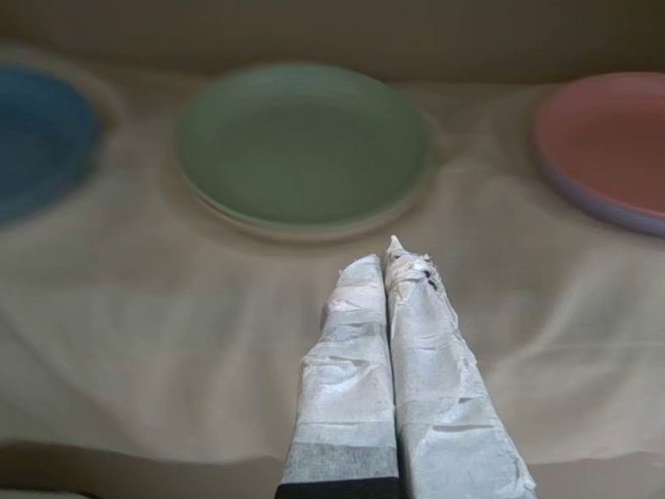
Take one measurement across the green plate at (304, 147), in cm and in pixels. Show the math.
Real size ~ 19.1 cm
Edges: (179, 147), (430, 147)
Size in pixels = 430 - 179 = 251 px
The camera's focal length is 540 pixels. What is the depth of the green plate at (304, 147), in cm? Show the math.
Distance from the camera = focal length * real size / size in pixels = 540 * 19.1 / 251 = 41.1 cm
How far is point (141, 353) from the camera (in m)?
0.371
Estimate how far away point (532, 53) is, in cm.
55.3
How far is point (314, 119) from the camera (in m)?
0.457
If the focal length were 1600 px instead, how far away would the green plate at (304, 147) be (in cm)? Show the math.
Distance from the camera = focal length * real size / size in pixels = 1600 * 19.1 / 251 = 121.8 cm
